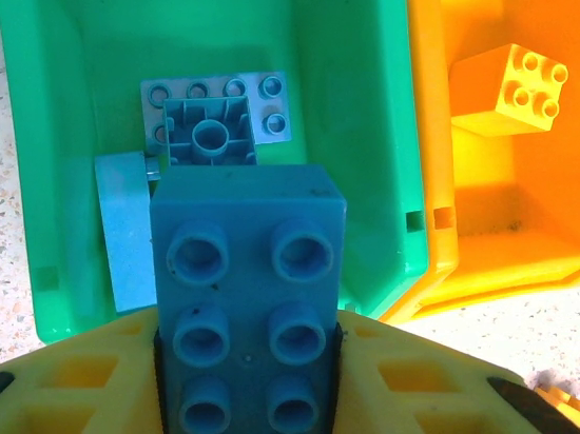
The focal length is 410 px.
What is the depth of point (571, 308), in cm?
24.2
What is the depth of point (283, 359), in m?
0.07
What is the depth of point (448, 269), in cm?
13.5
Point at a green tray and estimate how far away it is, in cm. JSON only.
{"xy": [108, 10], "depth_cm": 18.3}
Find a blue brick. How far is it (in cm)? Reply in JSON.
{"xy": [248, 238], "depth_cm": 7.1}
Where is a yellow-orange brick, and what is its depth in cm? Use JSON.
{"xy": [503, 89], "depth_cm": 18.0}
